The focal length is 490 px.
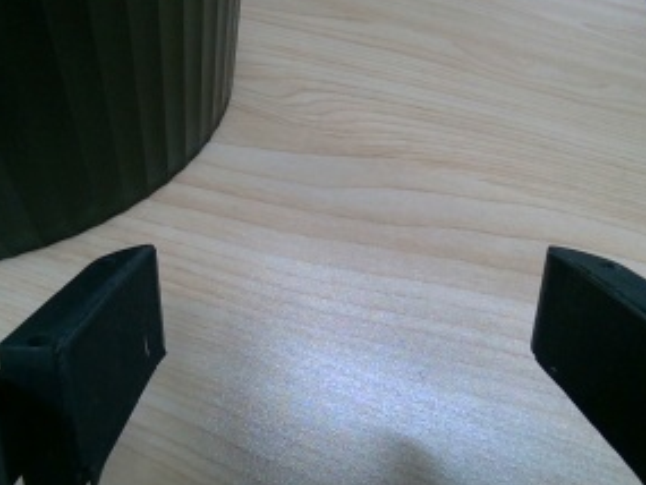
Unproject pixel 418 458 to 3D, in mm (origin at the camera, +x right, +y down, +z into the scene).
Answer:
(23, 53, 121)

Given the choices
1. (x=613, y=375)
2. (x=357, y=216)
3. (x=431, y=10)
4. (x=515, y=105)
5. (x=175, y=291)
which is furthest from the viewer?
(x=431, y=10)

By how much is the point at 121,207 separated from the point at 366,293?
0.079m

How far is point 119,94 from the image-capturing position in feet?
0.396

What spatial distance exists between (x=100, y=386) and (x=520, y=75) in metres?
0.231

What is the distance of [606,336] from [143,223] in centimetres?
12.4

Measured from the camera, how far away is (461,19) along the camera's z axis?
262mm

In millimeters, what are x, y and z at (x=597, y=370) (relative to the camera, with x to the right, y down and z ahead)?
(44, 20, 80)

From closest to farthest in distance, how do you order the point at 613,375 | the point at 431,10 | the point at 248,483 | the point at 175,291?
the point at 613,375
the point at 248,483
the point at 175,291
the point at 431,10

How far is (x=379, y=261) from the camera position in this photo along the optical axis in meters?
0.156

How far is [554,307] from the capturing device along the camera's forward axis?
90 mm

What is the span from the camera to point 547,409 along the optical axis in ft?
0.442

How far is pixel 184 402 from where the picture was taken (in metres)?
0.120

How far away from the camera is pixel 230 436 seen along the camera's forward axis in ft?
0.384

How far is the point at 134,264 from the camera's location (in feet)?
0.272

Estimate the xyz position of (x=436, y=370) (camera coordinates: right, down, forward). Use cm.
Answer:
(3.1, 3.5, 13.6)

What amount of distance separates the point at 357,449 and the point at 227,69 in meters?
0.130

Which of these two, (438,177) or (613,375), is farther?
(438,177)

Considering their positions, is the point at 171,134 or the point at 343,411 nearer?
the point at 343,411

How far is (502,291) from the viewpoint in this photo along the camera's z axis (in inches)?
6.16

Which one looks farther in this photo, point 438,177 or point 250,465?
point 438,177

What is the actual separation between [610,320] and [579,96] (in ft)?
0.630

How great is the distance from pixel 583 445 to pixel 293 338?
0.080 m
